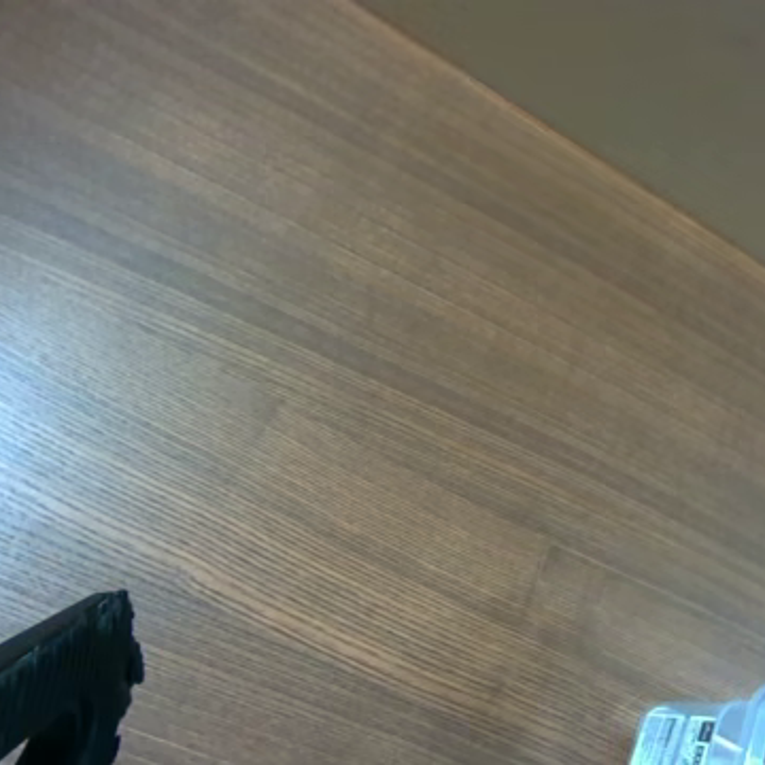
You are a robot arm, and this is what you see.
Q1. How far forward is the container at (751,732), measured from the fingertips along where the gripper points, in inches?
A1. 4.6

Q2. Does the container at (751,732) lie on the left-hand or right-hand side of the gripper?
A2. right

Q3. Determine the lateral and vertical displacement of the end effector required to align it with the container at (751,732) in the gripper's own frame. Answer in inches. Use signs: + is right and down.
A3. [4.5, 6.9]

